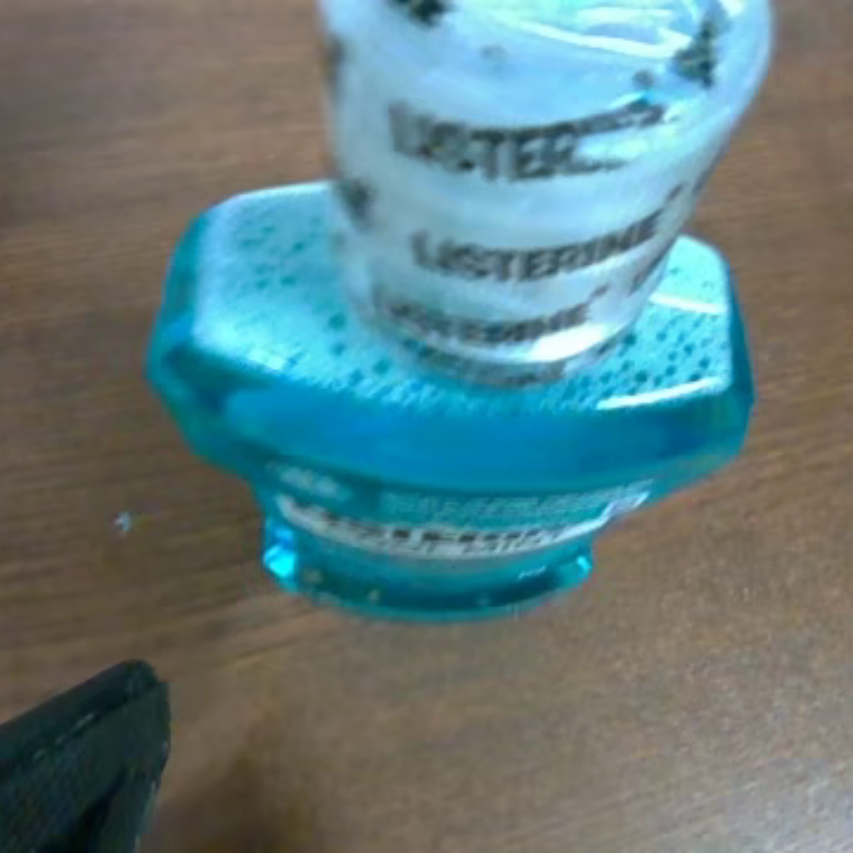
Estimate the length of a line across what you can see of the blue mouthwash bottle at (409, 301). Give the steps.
Real size ≈ 6.4 cm
Edges: (167, 290), (738, 316)
Size in the image = sqrt((738 - 167)^2 + (316 - 290)^2) = 572 px
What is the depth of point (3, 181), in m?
0.227
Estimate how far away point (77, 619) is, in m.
0.188
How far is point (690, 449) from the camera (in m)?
0.091
